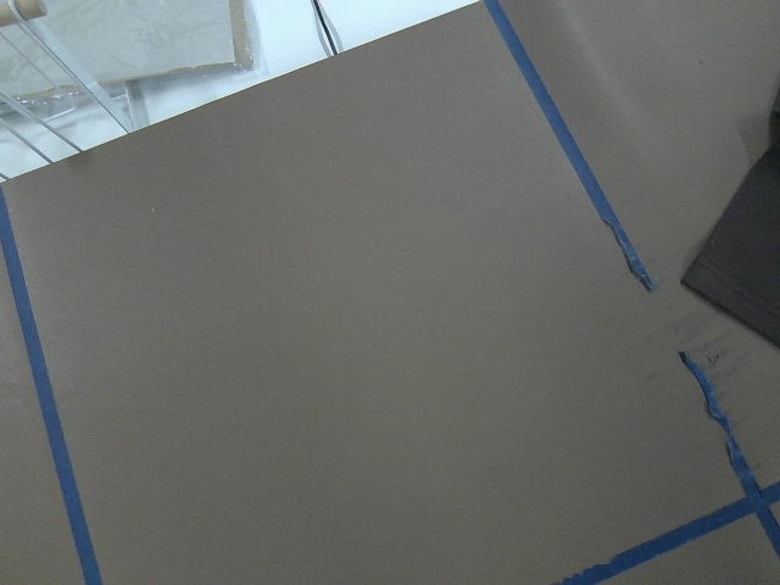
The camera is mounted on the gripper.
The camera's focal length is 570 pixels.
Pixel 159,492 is 0.0 cm above the table.
